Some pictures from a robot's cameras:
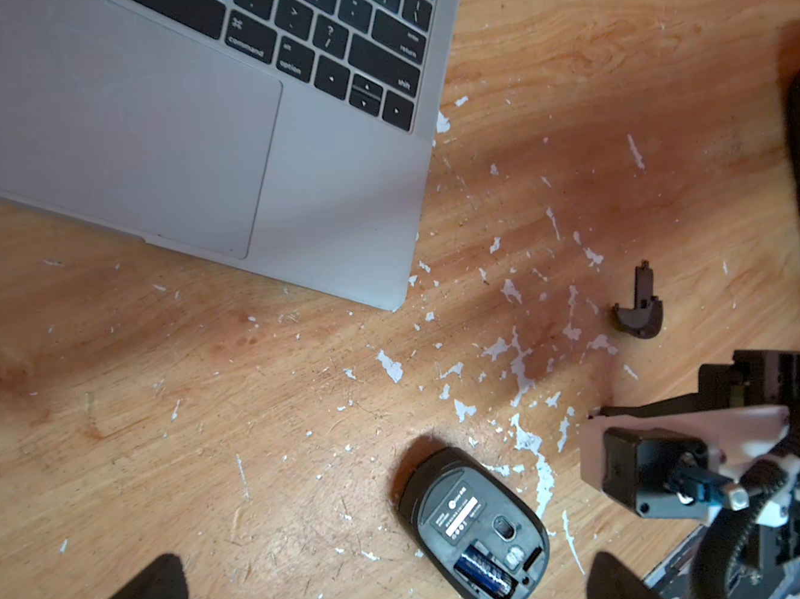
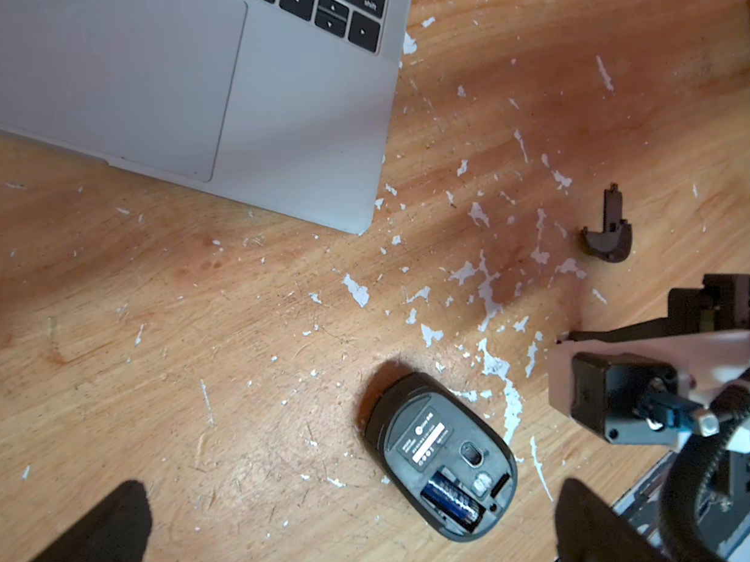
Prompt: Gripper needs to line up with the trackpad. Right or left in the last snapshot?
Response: left

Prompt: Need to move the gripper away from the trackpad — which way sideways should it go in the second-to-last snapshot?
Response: right

